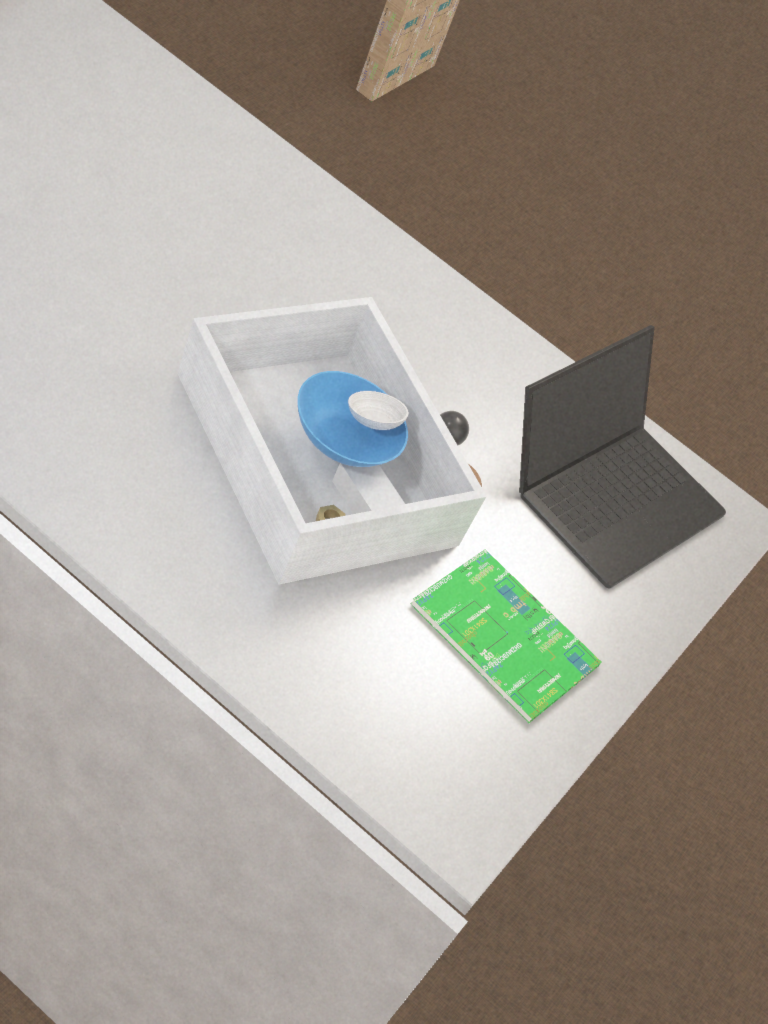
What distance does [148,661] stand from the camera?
1.824 metres

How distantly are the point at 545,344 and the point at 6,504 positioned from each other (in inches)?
38.93

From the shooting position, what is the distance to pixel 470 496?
2267 mm

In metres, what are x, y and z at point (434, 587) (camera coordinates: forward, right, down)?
(2.285, 0.072, 0.108)

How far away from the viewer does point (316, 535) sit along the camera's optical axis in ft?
7.073

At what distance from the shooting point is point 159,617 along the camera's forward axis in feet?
6.982

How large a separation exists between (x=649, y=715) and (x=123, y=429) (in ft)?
4.852

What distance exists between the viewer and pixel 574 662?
2276 millimetres

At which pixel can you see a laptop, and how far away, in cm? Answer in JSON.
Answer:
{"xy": [607, 464], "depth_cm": 254.8}

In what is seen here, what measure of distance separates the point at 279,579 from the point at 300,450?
25.2cm

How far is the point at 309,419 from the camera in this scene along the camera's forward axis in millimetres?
2342

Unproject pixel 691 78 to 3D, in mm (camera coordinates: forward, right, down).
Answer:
(4927, 951, -1341)

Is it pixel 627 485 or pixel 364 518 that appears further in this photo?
pixel 627 485

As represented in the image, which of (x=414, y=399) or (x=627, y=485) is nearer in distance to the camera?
(x=414, y=399)

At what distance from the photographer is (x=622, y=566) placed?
7.944 ft

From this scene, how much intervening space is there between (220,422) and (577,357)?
1822 mm

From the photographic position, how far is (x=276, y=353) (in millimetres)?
2454

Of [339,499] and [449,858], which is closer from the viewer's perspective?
[449,858]
